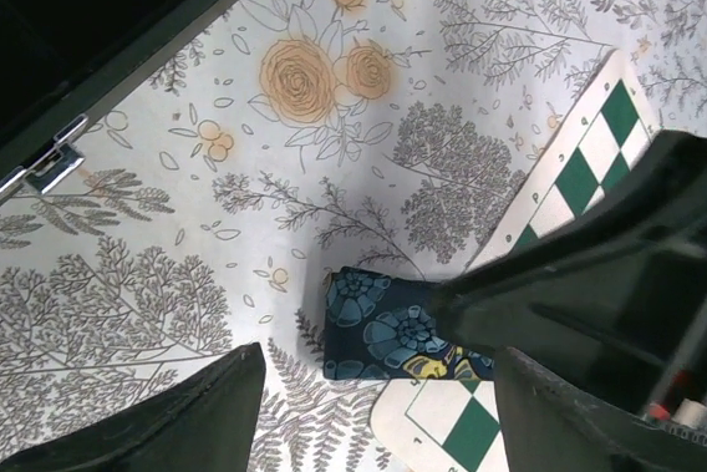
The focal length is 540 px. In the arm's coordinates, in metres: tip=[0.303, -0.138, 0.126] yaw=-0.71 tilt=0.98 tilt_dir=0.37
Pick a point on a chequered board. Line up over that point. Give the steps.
Chequered board: at (433, 421)
Spot straight below the gripper: (232, 320)
Gap right in the image: about 0.120 m
Gap up in the image: about -0.066 m
Image right, in the arm's axes = (cos(yaw), sin(yaw)) = (cos(-0.71), sin(-0.71)) = (0.758, -0.652)
Image up, in the arm's axes = (-sin(yaw), cos(yaw)) = (0.652, 0.758)
Move = gap right * image right + gap up * image up = 0.120 * (0.758, -0.652) + (-0.066) * (0.652, 0.758) = (0.048, -0.128) m
New position = tip + move = (0.303, -0.138) + (0.048, -0.128) = (0.351, -0.266) m
Distance to move = sqrt(0.048^2 + (-0.128)^2) = 0.137 m
Already lined up (within 0.02 m)? 0.137 >= 0.02, so no
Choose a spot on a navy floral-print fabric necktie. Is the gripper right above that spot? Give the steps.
Navy floral-print fabric necktie: at (382, 344)
Spot straight below the gripper: (232, 320)
Gap right in the image: about 0.052 m
Gap up in the image: about -0.010 m
Image right, in the arm's axes = (cos(yaw), sin(yaw)) = (cos(-0.71), sin(-0.71)) = (0.758, -0.652)
Image up, in the arm's axes = (-sin(yaw), cos(yaw)) = (0.652, 0.758)
Move = gap right * image right + gap up * image up = 0.052 * (0.758, -0.652) + (-0.010) * (0.652, 0.758) = (0.033, -0.041) m
New position = tip + move = (0.303, -0.138) + (0.033, -0.041) = (0.336, -0.179) m
Distance to move = sqrt(0.033^2 + (-0.041)^2) = 0.053 m
Lined up (within 0.02 m)? 0.053 >= 0.02, so no
